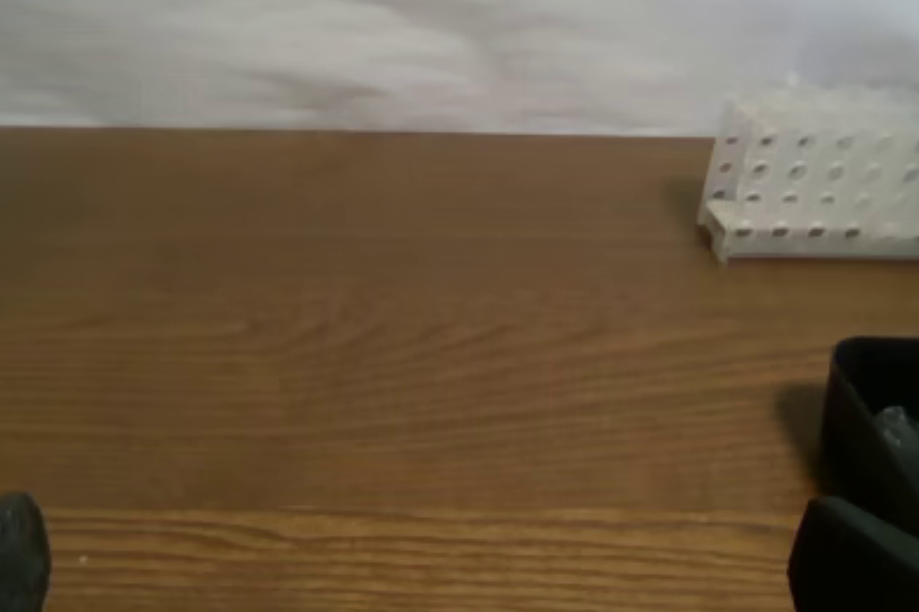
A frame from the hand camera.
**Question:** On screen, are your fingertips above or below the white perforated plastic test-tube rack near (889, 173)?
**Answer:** below

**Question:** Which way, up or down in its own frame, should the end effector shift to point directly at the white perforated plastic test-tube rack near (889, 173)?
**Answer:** down

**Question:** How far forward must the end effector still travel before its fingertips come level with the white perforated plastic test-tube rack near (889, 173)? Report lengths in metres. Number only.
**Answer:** 0.362

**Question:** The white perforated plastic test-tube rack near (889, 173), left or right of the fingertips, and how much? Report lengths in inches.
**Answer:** right 9.9

